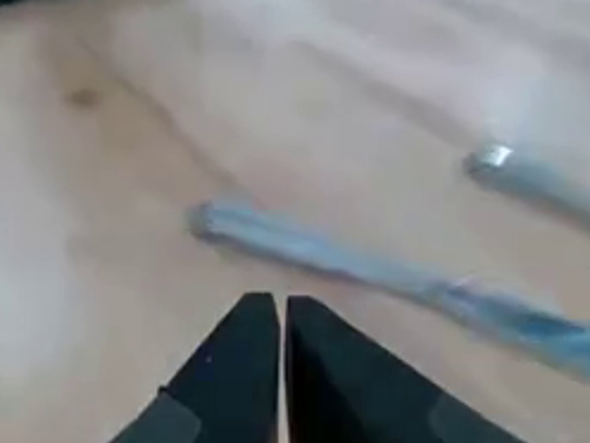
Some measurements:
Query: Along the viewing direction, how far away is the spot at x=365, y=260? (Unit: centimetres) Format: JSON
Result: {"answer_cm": 28.9}
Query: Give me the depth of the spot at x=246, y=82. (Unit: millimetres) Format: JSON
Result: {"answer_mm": 397}
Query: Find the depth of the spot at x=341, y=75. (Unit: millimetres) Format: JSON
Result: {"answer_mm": 403}
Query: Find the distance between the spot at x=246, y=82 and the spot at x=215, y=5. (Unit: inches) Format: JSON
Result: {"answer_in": 4.1}
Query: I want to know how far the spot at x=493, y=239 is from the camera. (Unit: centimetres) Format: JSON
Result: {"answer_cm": 29.8}
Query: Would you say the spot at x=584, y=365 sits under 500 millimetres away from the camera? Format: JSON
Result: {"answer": true}
